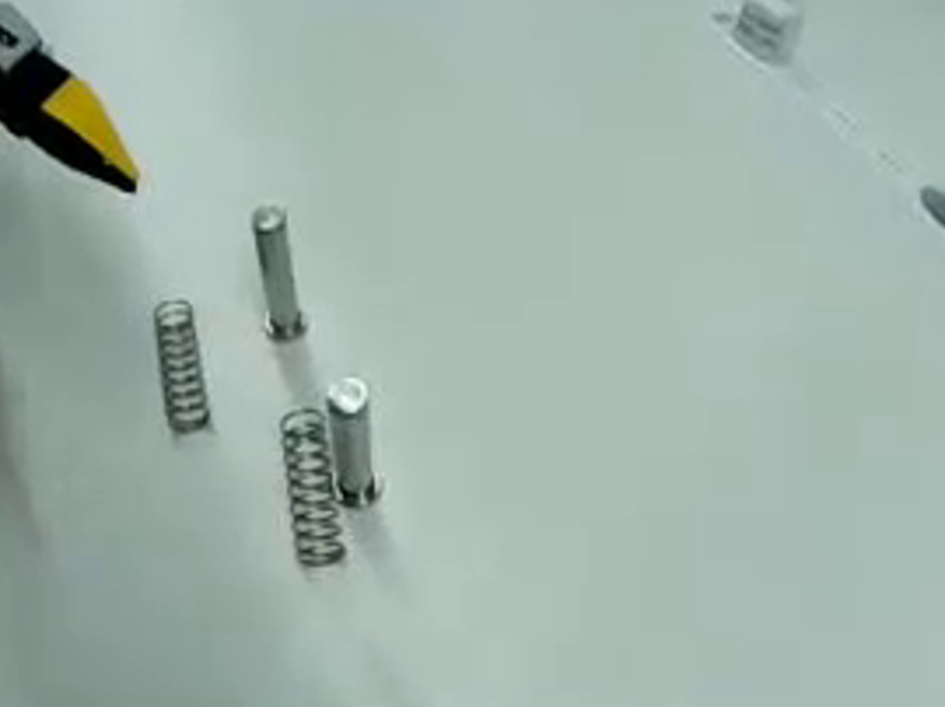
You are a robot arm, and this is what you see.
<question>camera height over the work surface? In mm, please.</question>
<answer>Approximately 223mm.</answer>
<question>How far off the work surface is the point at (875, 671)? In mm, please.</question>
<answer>Approximately 0mm.</answer>
